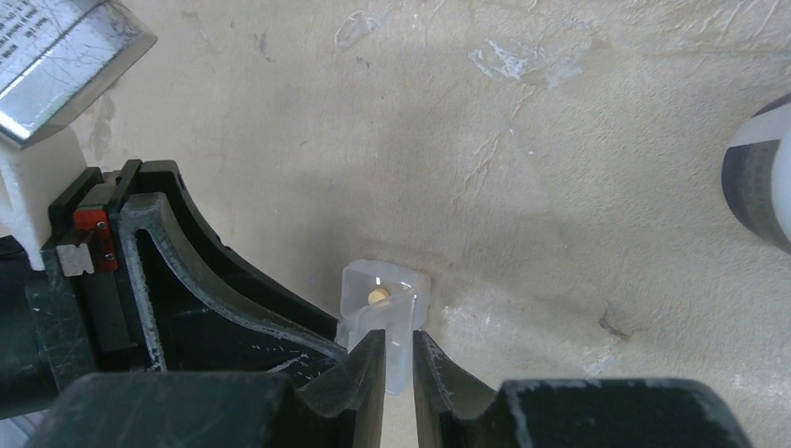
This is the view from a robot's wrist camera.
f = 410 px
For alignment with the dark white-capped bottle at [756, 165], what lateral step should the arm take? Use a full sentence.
I need to move sideways to line up with the dark white-capped bottle at [756, 165], and the move is 85 millimetres right.
